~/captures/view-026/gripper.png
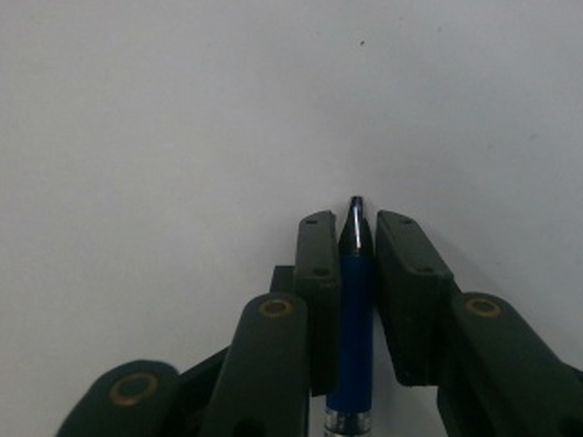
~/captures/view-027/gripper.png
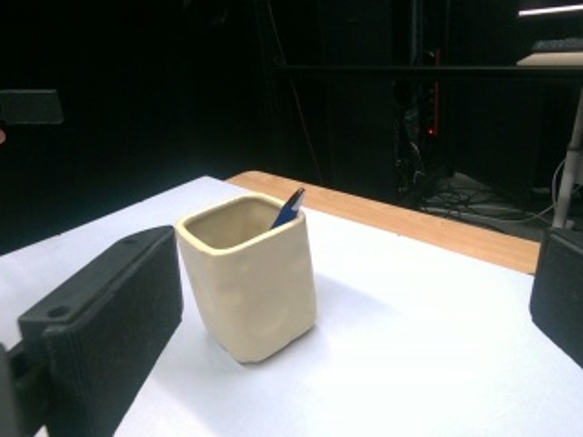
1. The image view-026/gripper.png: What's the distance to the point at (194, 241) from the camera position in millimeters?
The image puts the point at (194, 241) at a depth of 116 mm.
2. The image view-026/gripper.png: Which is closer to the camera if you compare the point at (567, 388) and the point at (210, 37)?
Between the point at (567, 388) and the point at (210, 37), the one closer to the camera is the point at (567, 388).
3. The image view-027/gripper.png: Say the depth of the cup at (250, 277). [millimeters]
From the lens, the cup at (250, 277) is about 275 mm away.
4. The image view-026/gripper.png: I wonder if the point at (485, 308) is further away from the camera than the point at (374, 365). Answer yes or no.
No.
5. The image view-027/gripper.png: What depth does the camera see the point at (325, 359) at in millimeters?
Along the camera's viewing axis, the point at (325, 359) is 310 mm out.
